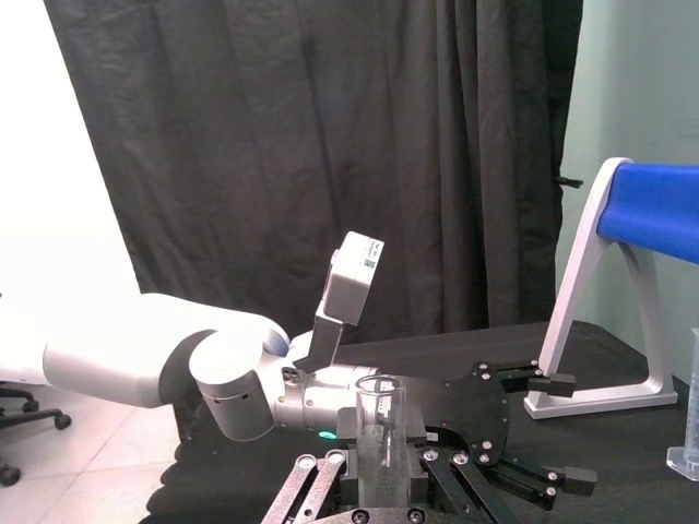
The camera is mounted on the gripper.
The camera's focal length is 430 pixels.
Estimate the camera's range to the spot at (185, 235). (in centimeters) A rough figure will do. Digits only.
124
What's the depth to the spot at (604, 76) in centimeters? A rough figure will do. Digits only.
101
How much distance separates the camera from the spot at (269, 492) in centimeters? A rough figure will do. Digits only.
42
